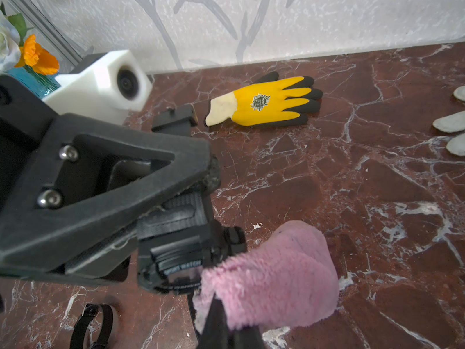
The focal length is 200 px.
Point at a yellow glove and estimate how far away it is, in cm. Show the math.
Location: (273, 103)
Opposite edges: (213, 98), (319, 98)
Size in pixels = 319 − 213 = 106 px
Real size ≈ 22.9 cm
Distance = focal length × real size ÷ size in pixels = 200 × 22.9 ÷ 106 = 43.2 cm
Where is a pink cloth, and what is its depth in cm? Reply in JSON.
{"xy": [257, 285], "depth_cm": 7.5}
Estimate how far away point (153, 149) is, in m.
0.089
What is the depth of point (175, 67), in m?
0.631
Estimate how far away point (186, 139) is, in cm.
8.9
